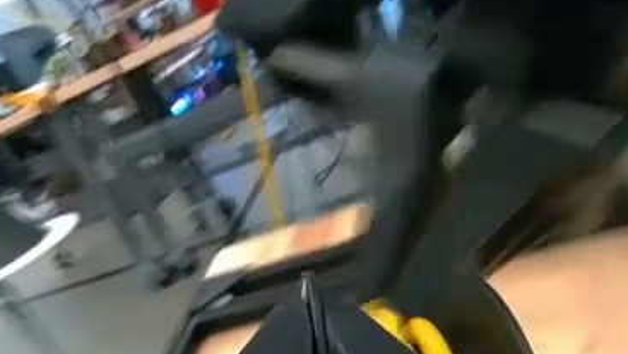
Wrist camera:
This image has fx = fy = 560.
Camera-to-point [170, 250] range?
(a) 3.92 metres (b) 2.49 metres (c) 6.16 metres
b
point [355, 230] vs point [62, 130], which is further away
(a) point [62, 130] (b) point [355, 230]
a
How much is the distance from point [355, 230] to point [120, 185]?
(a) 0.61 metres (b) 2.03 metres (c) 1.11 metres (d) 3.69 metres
b
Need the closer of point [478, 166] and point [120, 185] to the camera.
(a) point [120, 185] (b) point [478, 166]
b
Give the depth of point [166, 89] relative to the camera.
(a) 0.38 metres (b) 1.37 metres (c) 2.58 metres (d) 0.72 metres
c
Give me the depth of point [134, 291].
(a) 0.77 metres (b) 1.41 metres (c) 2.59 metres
c
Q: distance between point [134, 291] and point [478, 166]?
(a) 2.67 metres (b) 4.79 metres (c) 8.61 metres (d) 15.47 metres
a
